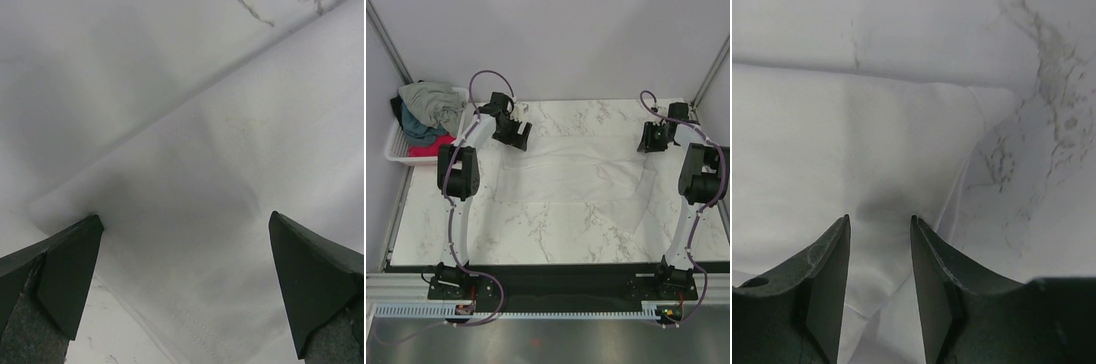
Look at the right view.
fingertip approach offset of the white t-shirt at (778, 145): 39 mm
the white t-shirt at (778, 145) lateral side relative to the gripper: left
